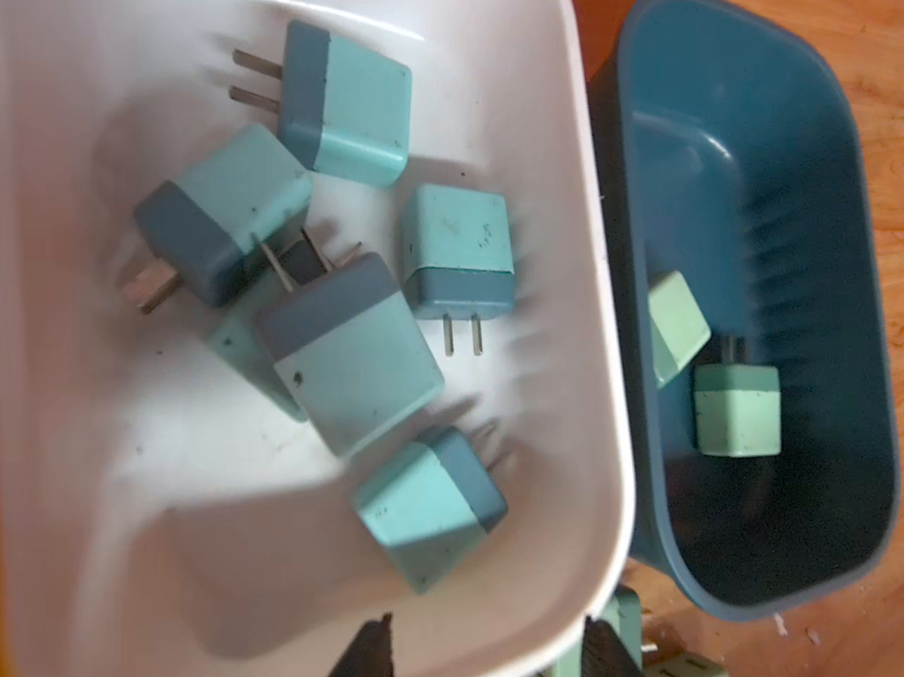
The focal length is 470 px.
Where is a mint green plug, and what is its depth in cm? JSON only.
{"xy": [680, 329], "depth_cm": 23.1}
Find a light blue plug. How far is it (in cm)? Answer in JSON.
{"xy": [432, 504], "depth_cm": 16.9}
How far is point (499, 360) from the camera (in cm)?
21.2
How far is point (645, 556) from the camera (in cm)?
18.6
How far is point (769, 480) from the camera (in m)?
0.28
